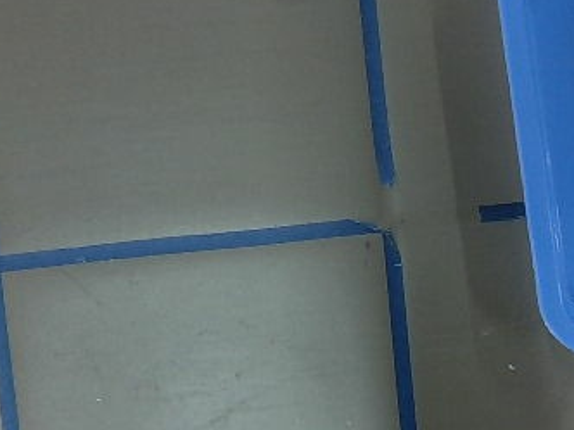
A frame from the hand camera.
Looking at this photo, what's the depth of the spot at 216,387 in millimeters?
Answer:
around 503 millimeters
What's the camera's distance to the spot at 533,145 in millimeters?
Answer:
around 443 millimeters
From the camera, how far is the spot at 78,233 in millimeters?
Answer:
around 507 millimeters
